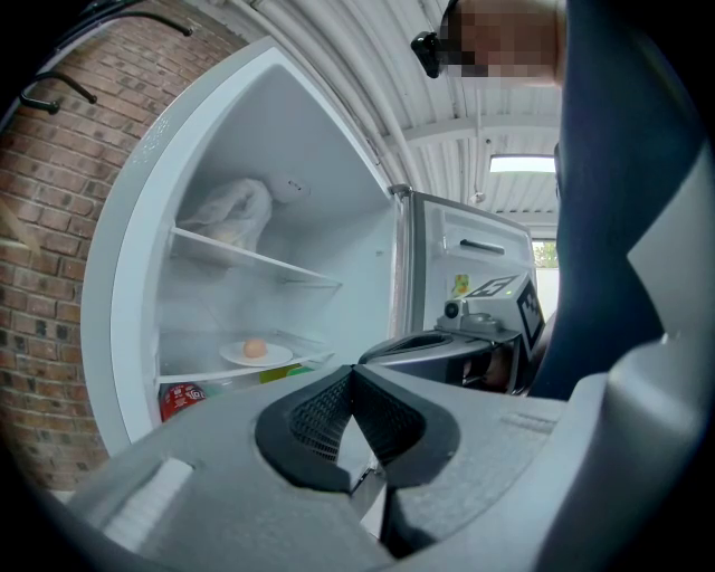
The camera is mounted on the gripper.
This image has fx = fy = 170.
[request] Where in the image can you see the plate? Not visible? Then just say "unknown".
[reply] x=275, y=355
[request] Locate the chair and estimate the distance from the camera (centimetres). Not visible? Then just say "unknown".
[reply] unknown
